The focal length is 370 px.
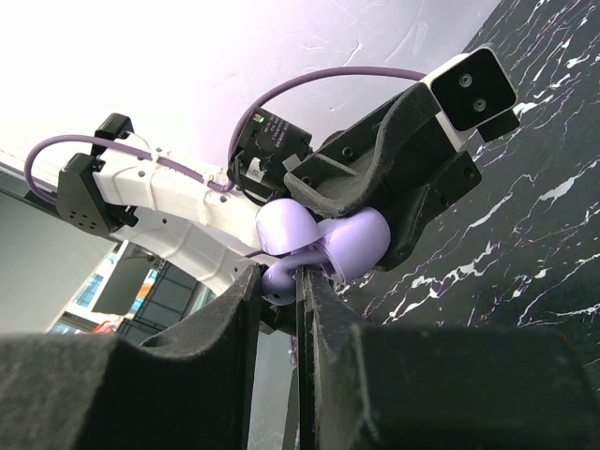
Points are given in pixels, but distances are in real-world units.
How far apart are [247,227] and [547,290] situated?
0.818ft

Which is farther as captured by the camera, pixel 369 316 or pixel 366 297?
pixel 366 297

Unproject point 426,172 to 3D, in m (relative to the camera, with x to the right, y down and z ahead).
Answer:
(0.078, -0.034, 0.228)

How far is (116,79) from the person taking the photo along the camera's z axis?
712 millimetres

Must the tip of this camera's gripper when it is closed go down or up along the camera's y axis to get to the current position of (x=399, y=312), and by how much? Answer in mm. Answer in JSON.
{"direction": "down", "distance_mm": 75}

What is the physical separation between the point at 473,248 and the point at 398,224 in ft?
0.662

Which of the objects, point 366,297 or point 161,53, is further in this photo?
point 161,53

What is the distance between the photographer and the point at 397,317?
40.2 centimetres

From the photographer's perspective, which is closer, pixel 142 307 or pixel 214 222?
pixel 214 222

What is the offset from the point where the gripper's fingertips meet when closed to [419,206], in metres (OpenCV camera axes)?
(0.066, -0.027, 0.031)

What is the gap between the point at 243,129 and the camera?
282 millimetres

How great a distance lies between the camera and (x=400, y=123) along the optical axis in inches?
7.92

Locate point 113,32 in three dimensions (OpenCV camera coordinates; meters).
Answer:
(-0.335, -0.352, 0.654)

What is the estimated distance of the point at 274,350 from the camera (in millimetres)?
768

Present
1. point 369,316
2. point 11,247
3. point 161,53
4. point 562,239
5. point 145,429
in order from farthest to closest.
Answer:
point 11,247 > point 161,53 > point 369,316 > point 562,239 > point 145,429

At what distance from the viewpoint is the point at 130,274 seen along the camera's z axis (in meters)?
1.088

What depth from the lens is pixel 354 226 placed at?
14.2cm

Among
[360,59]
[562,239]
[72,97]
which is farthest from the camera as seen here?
[72,97]

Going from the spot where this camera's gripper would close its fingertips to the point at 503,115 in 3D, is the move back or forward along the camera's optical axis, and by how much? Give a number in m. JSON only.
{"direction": "forward", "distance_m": 0.088}

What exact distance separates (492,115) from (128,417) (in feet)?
0.862

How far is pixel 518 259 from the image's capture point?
0.283 m

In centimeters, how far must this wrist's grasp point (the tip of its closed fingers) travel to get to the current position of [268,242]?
1.4

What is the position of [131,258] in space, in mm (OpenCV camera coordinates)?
(-488, 86, 1062)

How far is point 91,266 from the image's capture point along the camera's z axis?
2942mm

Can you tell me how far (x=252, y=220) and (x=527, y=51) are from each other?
35.3cm

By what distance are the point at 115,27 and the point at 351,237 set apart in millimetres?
713

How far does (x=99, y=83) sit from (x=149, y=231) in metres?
0.455
